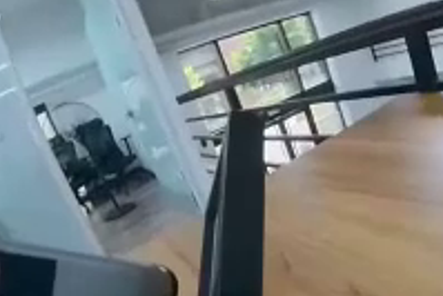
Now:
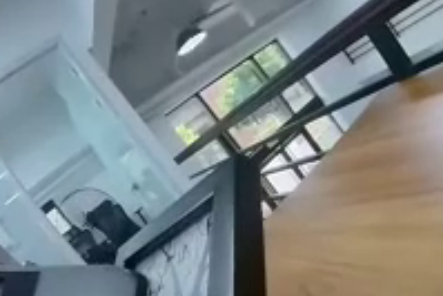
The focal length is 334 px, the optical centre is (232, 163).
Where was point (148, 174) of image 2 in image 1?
[145, 105]
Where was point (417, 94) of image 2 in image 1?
[432, 110]
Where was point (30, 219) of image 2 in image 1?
[20, 117]
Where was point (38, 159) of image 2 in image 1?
[42, 59]
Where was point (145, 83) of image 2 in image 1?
[168, 15]
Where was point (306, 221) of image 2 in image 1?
[295, 193]
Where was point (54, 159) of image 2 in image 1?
[58, 64]
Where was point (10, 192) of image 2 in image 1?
[6, 85]
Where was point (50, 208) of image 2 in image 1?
[41, 110]
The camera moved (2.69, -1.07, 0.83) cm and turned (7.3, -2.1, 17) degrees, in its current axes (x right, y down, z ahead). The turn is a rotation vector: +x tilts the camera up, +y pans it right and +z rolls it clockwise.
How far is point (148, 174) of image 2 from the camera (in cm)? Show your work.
Same point in image 1: (145, 105)
Lens distortion: small
Corrected for the turn = (145, 105) rotated by (-7.3, 2.1, -17) degrees = (152, 173)
Parallax in x = 152 − 148 = 4 px, too small to triangulate
Depth ≈ 285.8 cm
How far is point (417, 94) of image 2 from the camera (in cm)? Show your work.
Same point in image 1: (432, 110)
Lens distortion: too large to triangulate
Depth ≈ 64.7 cm
